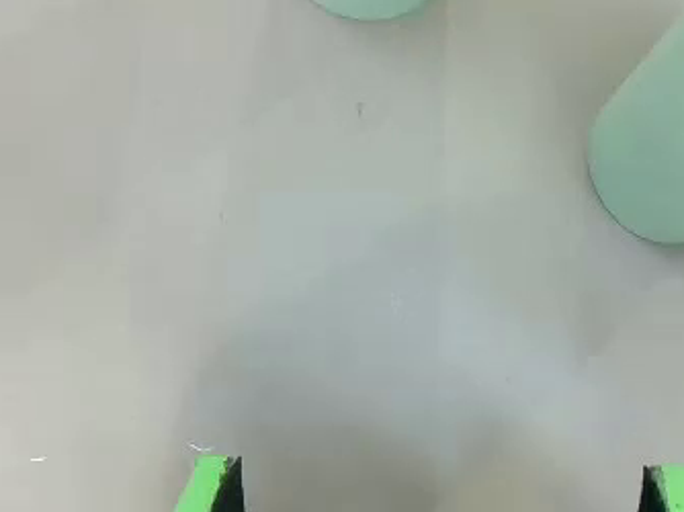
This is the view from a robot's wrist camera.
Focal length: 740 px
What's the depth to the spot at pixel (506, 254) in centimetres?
~26.5 cm
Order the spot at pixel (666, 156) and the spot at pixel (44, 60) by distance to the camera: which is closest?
The spot at pixel (666, 156)
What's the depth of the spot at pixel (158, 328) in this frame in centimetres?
~25.5 cm
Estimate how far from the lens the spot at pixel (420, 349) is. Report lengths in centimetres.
~25.9 cm
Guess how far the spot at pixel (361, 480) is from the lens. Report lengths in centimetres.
~25.1 cm
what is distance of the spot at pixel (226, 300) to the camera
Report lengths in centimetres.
~25.8 cm
